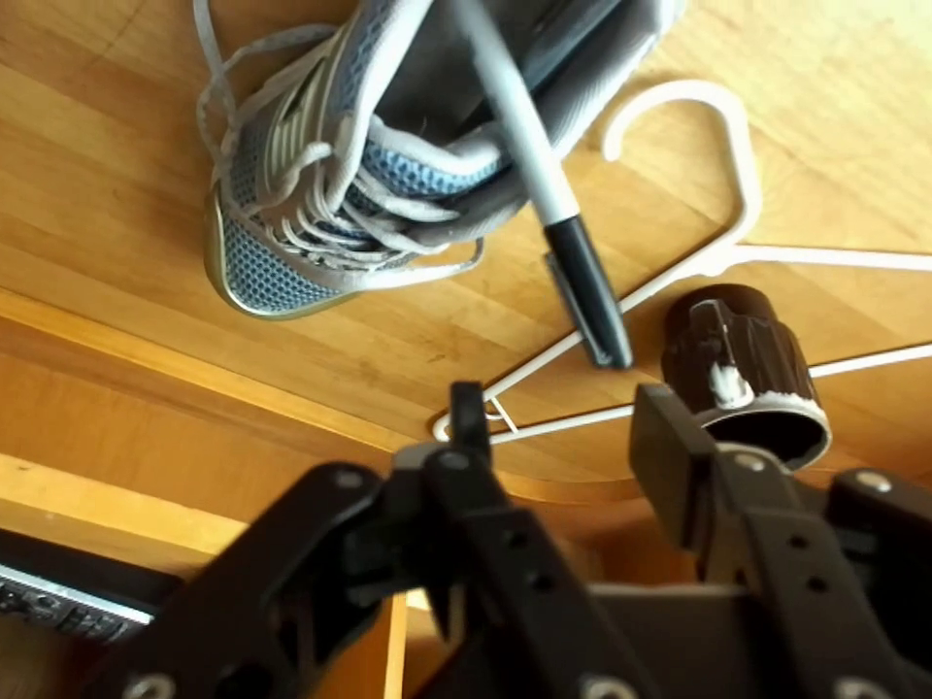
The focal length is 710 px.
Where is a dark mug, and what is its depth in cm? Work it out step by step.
Position in the image: (772, 359)
Edges: (682, 296), (810, 463)
Apparent size = sqrt((810 - 682)^2 + (463 - 296)^2) = 210 px
True size: about 10.7 cm
Distance from the camera = focal length * true size / apparent size = 710 * 10.7 / 210 = 36.2 cm
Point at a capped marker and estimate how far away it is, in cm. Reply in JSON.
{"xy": [522, 127], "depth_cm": 21.1}
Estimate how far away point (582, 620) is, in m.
0.079
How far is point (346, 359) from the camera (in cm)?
46.2
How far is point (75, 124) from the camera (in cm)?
33.5
